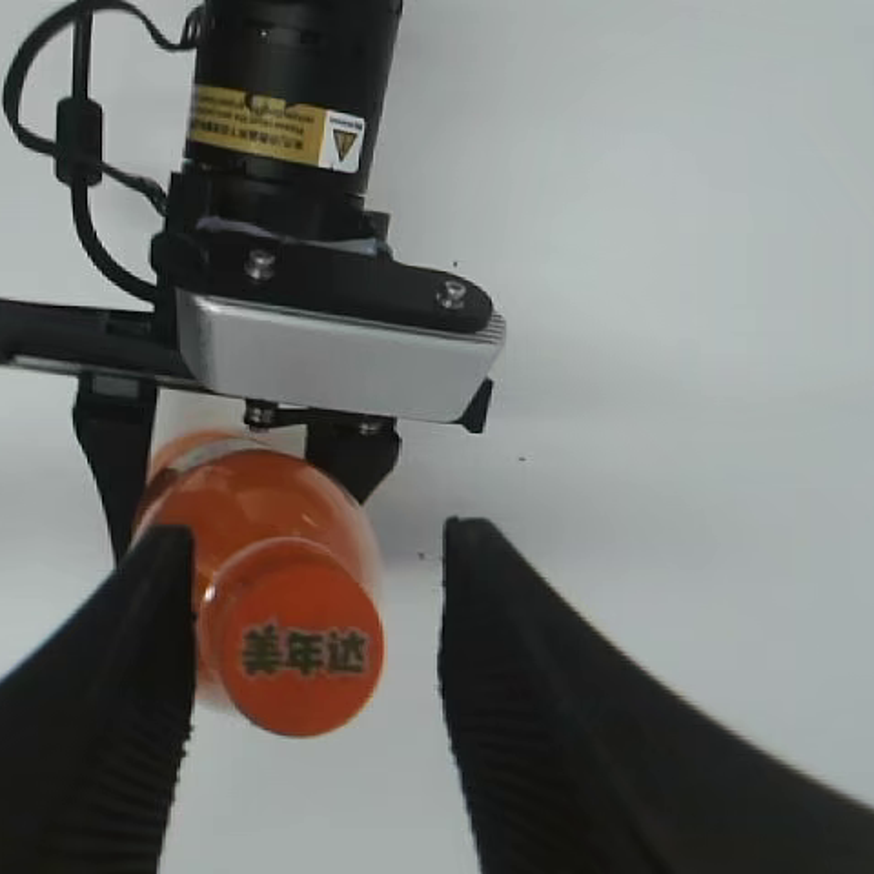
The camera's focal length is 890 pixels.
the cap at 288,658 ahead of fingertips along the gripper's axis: 0.03 m
